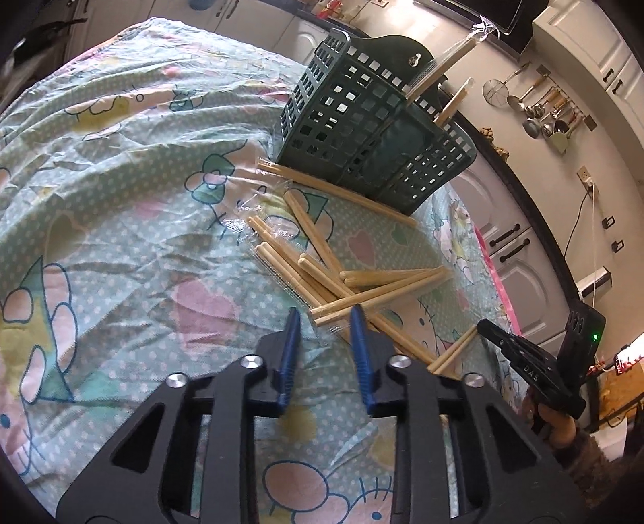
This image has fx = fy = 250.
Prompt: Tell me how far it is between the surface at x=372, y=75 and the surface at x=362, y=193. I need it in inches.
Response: Just about 4.9 inches.

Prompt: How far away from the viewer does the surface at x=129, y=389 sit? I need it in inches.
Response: The depth is 2.6 inches.

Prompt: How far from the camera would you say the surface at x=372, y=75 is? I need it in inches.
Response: Maybe 5.4 inches.

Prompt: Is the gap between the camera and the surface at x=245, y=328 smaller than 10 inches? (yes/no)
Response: Yes.

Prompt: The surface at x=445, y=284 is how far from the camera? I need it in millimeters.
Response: Depth: 254 millimeters.

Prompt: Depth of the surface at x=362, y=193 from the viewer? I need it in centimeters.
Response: Its depth is about 24.6 centimeters.

